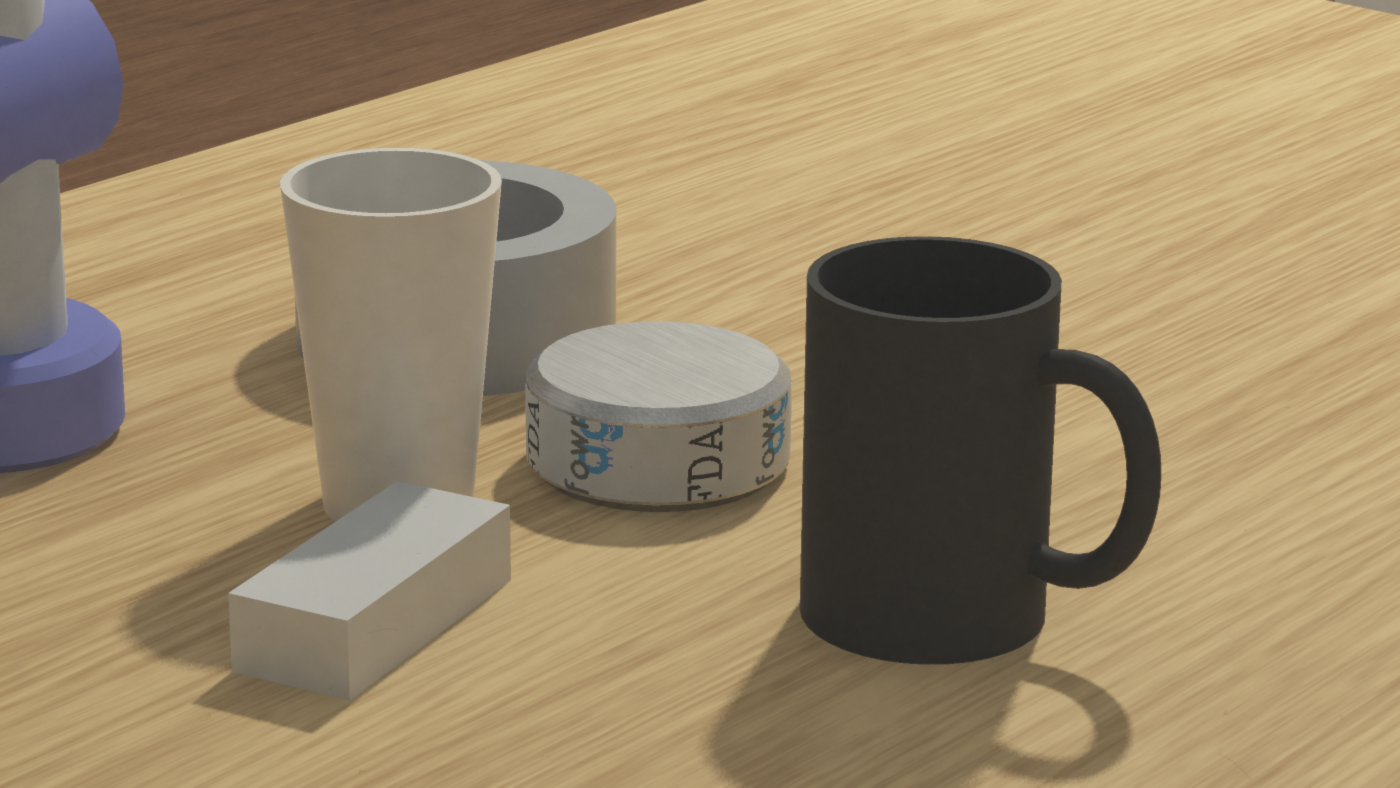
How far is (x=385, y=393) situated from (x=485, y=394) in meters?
0.131

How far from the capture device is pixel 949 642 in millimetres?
1012

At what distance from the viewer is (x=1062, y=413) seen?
1195 mm

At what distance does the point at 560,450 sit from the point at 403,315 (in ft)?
0.263

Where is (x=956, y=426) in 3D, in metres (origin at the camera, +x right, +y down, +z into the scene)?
(0.071, 0.009, 0.988)

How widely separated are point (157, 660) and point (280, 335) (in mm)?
263

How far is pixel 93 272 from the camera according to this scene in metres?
1.316

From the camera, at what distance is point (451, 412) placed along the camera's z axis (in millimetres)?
1086

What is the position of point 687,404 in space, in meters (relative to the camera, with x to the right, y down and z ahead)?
(-0.004, 0.003, 1.104)

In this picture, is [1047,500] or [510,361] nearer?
[1047,500]

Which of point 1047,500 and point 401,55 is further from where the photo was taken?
point 401,55

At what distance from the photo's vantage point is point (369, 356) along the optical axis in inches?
42.11

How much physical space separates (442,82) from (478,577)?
0.539m

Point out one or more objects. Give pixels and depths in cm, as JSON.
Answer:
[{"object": "cup", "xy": [393, 314], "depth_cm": 106.3}, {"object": "block", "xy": [369, 589], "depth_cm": 100.0}]

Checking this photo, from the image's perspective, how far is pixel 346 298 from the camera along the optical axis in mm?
1063

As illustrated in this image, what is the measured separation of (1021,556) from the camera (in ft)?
3.326

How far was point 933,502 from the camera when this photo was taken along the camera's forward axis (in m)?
0.996

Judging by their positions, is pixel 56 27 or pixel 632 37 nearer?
pixel 56 27
